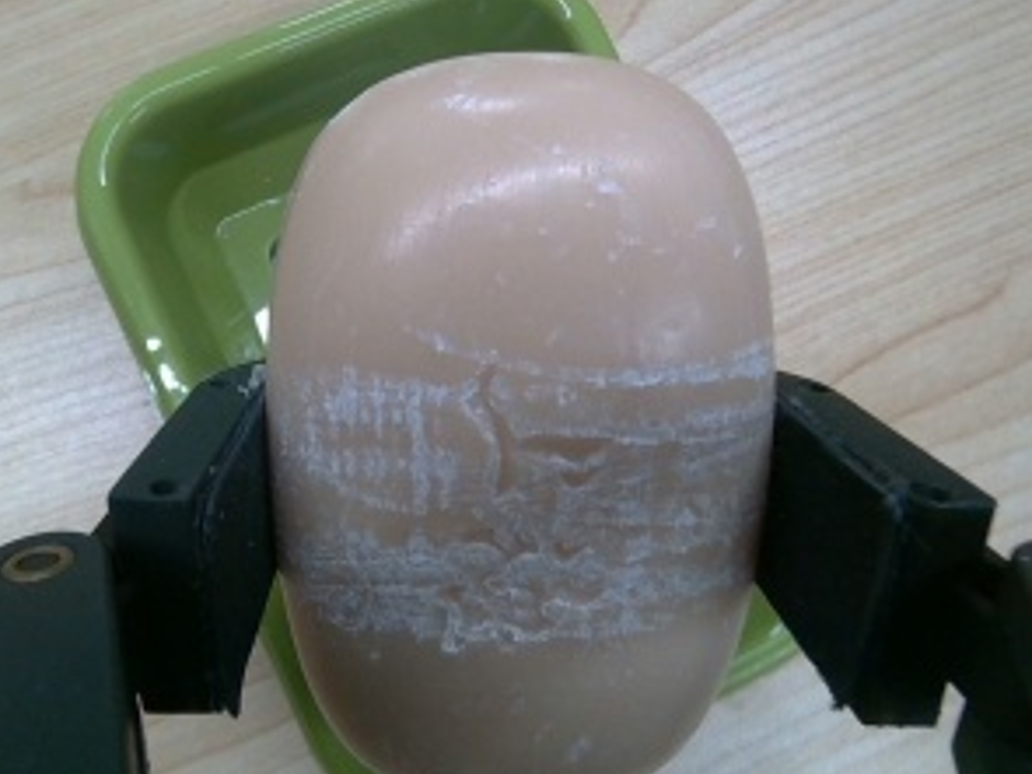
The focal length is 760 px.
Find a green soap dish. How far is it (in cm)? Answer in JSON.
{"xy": [204, 131], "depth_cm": 12.5}
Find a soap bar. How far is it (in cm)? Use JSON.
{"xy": [519, 369], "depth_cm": 6.5}
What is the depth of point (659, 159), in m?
0.066
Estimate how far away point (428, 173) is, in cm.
6.5
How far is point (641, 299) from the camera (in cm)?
6.5
